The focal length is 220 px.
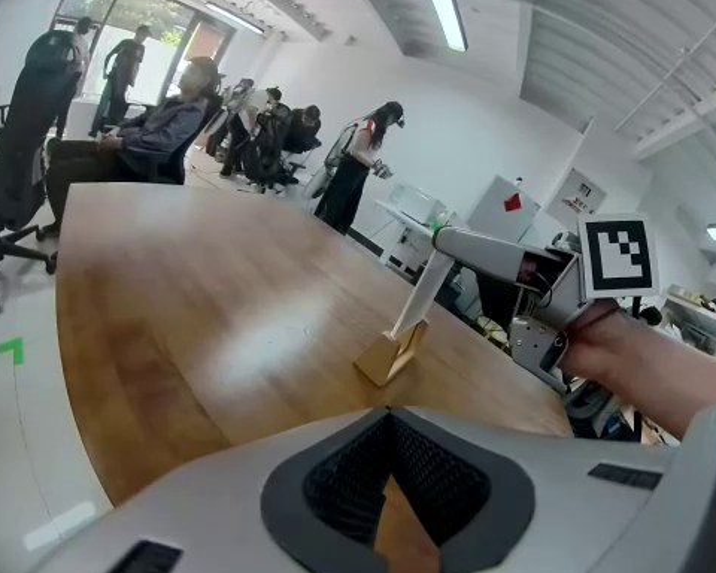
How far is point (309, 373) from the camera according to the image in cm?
22.3

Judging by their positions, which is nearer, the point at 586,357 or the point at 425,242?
the point at 586,357

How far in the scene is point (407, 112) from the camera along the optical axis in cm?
250.6

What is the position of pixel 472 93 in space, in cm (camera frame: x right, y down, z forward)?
(132.4, -243.6, 207.4)

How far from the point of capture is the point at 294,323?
27.7 centimetres

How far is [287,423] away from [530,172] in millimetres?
2970

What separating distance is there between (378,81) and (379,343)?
3.884 metres

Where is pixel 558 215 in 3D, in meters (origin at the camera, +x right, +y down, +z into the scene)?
(2.101, -0.783, 1.786)

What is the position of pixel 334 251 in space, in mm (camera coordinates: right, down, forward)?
(-55, -83, 535)

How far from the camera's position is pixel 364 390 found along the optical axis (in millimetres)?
233

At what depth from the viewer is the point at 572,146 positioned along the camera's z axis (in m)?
1.624

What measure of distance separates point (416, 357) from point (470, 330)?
26.2 centimetres

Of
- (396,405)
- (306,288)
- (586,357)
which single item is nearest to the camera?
(586,357)

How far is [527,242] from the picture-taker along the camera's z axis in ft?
6.599

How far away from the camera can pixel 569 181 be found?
5.447ft

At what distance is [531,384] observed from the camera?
1.323 feet

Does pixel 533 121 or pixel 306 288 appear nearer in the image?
pixel 306 288

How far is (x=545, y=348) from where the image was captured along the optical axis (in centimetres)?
14.1

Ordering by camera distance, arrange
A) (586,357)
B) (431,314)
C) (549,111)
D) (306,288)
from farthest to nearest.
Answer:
(549,111) → (431,314) → (306,288) → (586,357)

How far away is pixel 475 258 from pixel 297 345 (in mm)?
202

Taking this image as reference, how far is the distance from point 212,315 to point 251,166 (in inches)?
92.04

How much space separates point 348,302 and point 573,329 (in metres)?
0.308
